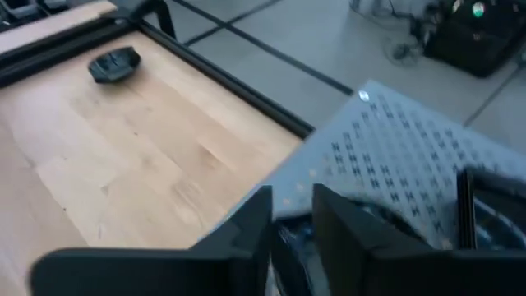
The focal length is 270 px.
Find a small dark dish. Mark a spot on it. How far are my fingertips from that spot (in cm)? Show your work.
Where the fingertips would meet: at (289, 194), depth ≈ 10.9 cm
Small dark dish: at (116, 64), depth ≈ 47.0 cm
Ahead = object depth - fingertip depth = 47.0 - 10.9 = 36.1 cm
Right of the fingertips ≈ -27.4 cm
Down from the fingertips ≈ -16.9 cm
Total distance = √(ahead² + right² + down²) = √(36.1² + (-27.4)² + (-16.9)²) = 48.4 cm
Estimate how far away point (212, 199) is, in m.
0.352
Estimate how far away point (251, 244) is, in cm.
6.0
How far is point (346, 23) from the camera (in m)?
2.271
